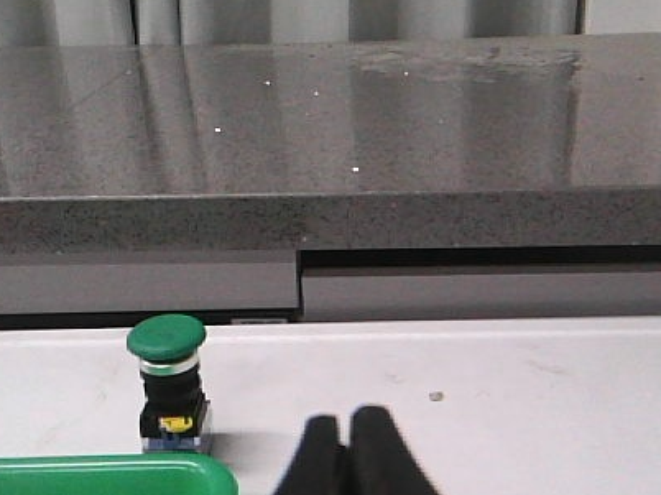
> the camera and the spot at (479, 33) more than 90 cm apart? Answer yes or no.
Yes.
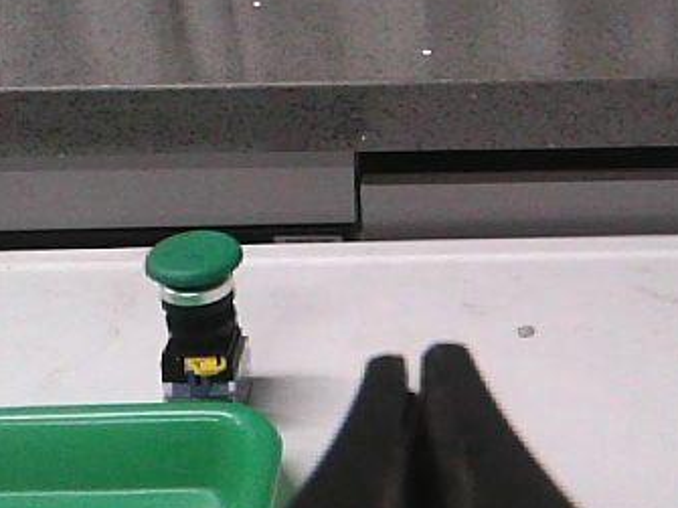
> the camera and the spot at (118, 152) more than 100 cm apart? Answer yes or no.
No.
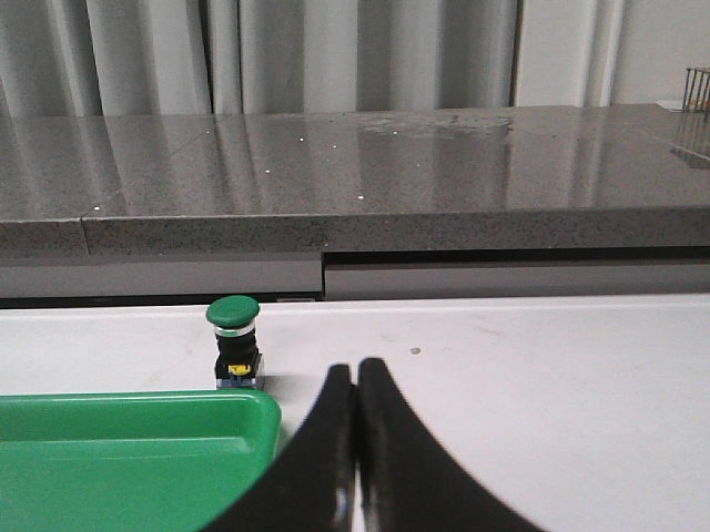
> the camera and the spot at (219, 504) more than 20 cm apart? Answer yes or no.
Yes.
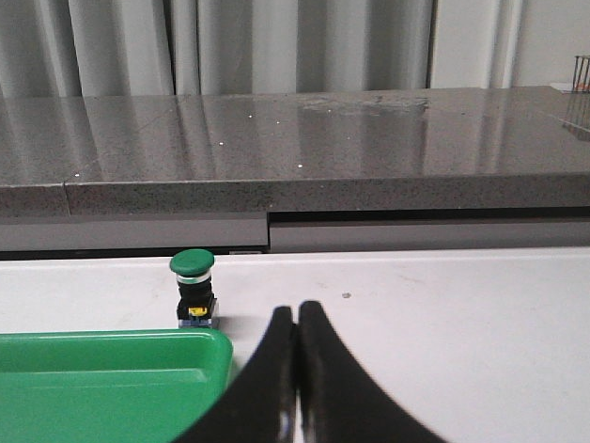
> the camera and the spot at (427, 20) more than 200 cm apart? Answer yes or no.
No.
